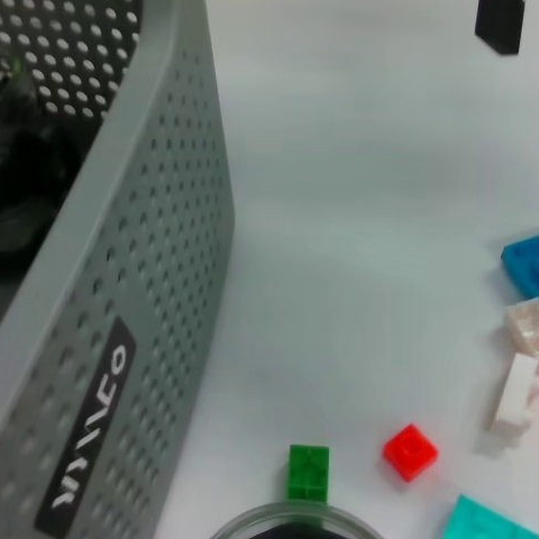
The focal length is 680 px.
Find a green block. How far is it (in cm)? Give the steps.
Location: (309, 471)
Edges: (306, 499), (310, 446)
Apparent size = sqrt((310 - 306)^2 + (499 - 446)^2) = 53 px
True size: about 2.0 cm
Distance from the camera = focal length * true size / apparent size = 680 * 2.0 / 53 = 25.7 cm
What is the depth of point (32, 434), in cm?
15.4
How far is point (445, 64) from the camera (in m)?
0.40
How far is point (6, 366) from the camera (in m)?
0.13
